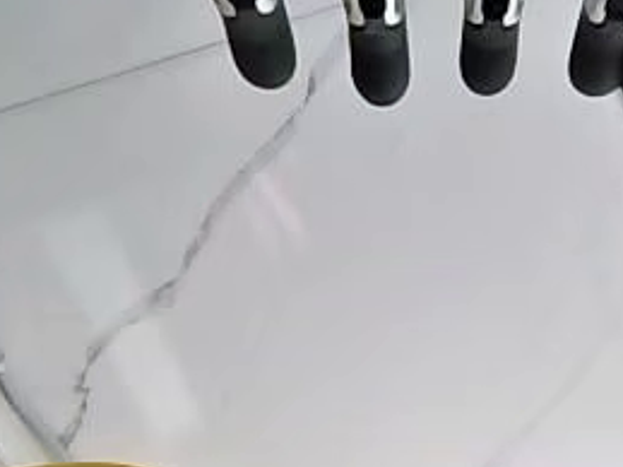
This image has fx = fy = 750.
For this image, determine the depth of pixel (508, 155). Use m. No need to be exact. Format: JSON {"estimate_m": 0.65}
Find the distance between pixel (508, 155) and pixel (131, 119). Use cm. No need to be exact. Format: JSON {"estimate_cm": 31}
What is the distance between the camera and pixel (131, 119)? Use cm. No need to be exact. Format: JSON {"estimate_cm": 54}
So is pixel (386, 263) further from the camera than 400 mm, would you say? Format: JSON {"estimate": true}
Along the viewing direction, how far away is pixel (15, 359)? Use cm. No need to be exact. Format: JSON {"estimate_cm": 59}
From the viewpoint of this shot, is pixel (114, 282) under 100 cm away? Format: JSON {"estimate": true}
